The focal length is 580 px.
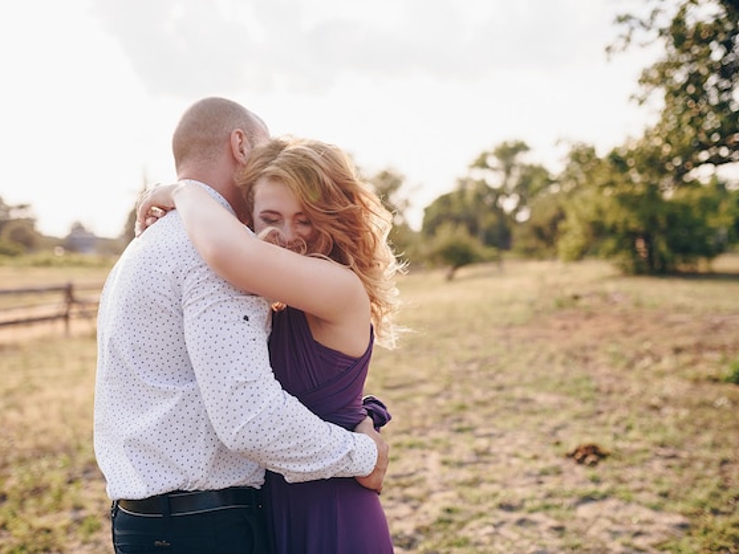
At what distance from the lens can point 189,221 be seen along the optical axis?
5.06ft

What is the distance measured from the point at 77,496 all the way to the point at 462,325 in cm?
1009

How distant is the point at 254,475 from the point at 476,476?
12.3ft

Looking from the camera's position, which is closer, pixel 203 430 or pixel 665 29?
pixel 203 430

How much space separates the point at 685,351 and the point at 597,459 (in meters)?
4.80

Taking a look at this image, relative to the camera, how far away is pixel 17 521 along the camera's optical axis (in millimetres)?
4478

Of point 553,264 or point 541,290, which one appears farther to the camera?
point 553,264

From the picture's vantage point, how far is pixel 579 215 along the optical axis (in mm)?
27158

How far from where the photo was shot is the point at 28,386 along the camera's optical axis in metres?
9.40

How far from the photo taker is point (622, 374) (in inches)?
325

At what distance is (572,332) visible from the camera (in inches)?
461

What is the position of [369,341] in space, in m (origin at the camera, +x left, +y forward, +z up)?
(0.00, 1.82, -0.20)

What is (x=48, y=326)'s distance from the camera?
55.8 ft

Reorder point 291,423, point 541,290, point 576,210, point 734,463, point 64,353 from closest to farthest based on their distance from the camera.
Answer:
point 291,423 → point 734,463 → point 64,353 → point 541,290 → point 576,210

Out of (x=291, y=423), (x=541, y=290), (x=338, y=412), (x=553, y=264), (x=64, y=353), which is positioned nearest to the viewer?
(x=291, y=423)

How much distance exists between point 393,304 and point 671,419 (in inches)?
212

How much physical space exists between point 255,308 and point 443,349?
9721 mm

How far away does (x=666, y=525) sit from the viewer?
157 inches

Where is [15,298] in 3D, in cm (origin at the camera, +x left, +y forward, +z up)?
(1562, 2567, -96)

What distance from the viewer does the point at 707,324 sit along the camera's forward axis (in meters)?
11.0

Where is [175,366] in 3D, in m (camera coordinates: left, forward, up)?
(0.53, 1.58, -0.24)

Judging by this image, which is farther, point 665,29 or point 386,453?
point 665,29

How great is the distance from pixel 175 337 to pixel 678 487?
4490 mm
